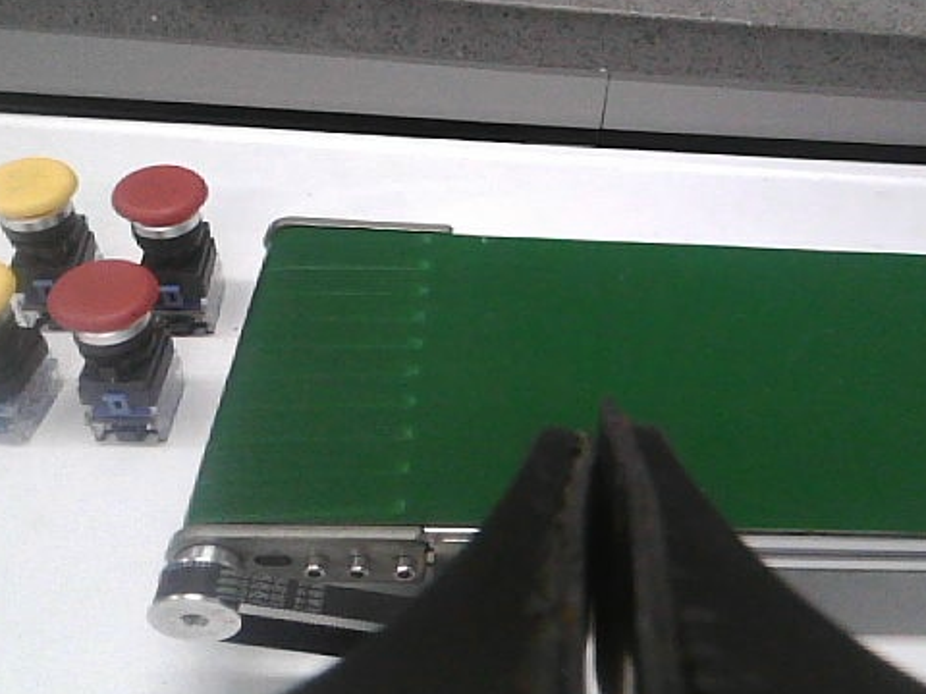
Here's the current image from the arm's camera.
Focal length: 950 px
From the camera's perspective, does the yellow button at (33, 187) sit right or left of the hand?
[1] right
[2] left
Answer:
2
Considering the location of the red button at (157, 197), what displacement along the camera's left/right, up/down and forward/back would the yellow button at (33, 187) need to reach it?
[1] 4.9 cm right / 0.4 cm down / 0.5 cm forward
[2] 4.9 cm left / 0.4 cm down / 0.5 cm forward
Answer:
1
